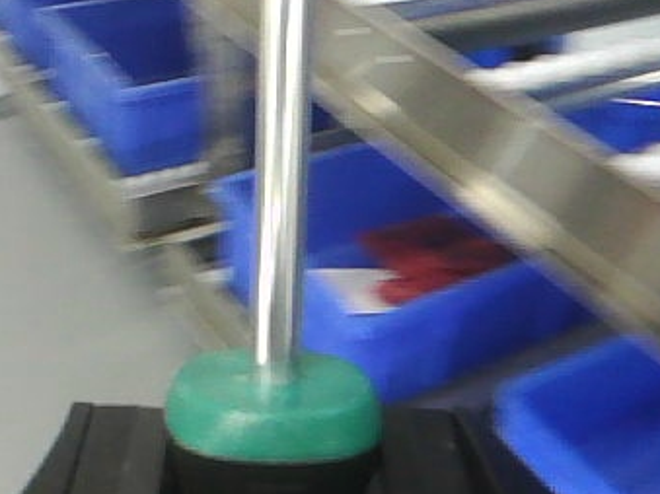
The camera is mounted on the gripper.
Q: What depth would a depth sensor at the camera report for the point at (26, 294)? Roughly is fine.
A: 188cm
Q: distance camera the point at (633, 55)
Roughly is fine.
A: 82cm
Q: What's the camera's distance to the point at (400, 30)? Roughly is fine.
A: 73cm
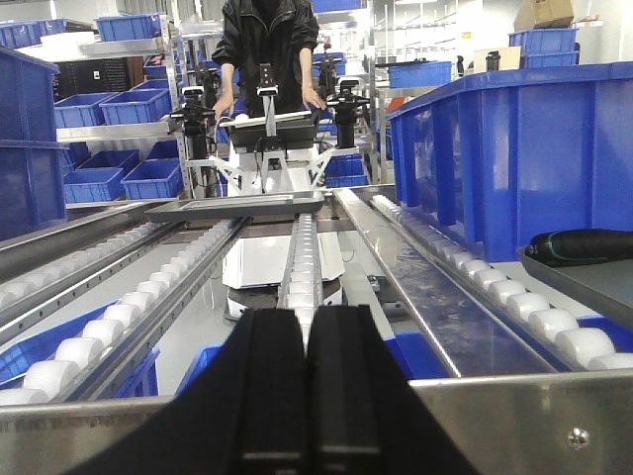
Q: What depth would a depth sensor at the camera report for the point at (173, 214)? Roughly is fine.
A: 93cm
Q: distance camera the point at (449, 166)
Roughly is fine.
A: 57cm
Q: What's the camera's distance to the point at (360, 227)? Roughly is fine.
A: 59cm
